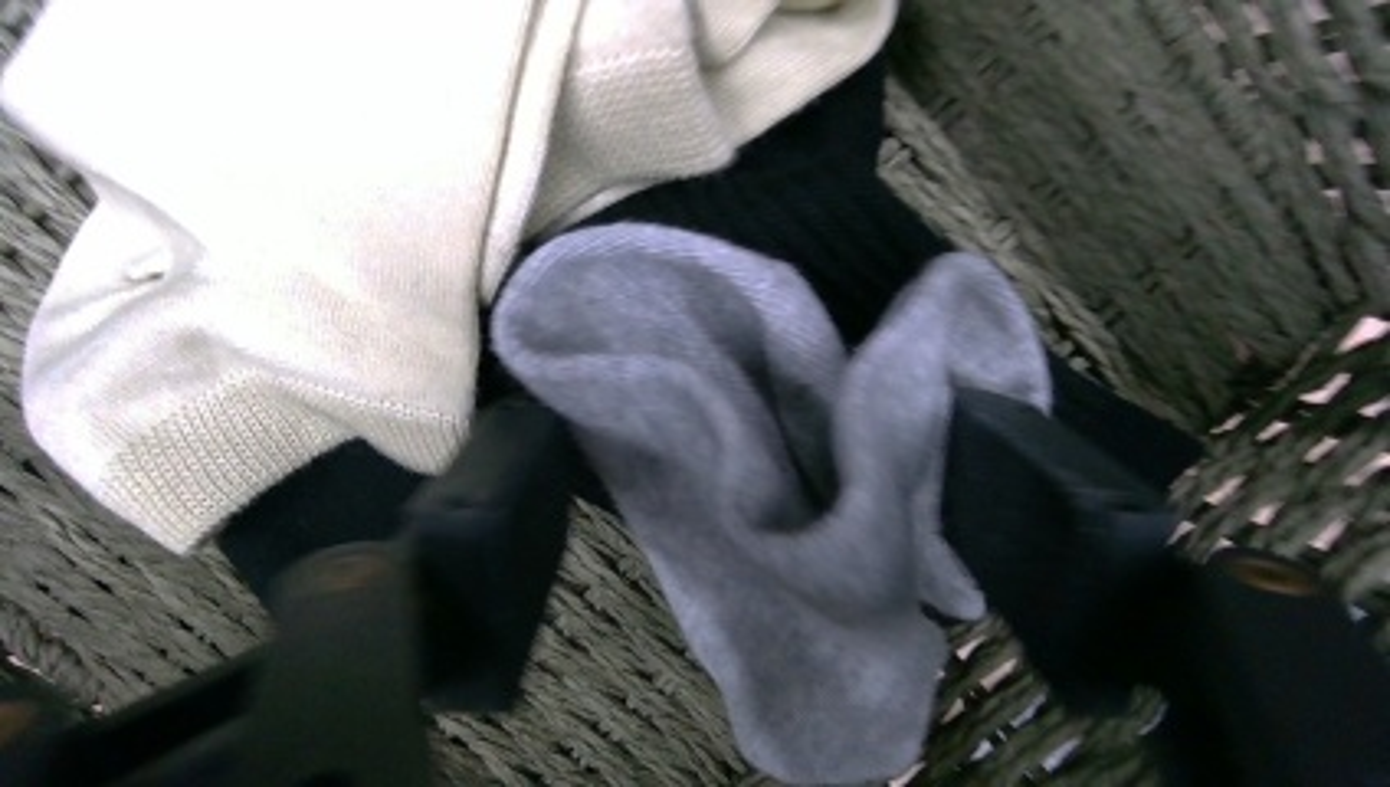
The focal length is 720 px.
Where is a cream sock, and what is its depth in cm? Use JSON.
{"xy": [280, 247], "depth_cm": 10.0}
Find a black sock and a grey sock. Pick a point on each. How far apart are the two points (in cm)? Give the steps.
Black sock: pixel (788, 181), depth ≈ 9.8 cm
Grey sock: pixel (739, 493), depth ≈ 8.1 cm
Difference across the image ≈ 4.1 cm
Depth difference = 9.8 - 8.1 = 1.7 cm
Total distance = √(difference across the image² + depth difference²) = √(4.1² + 1.7²) = 4.4 cm
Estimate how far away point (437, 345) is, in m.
0.100
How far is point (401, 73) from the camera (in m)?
0.091
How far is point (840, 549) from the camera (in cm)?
7.9
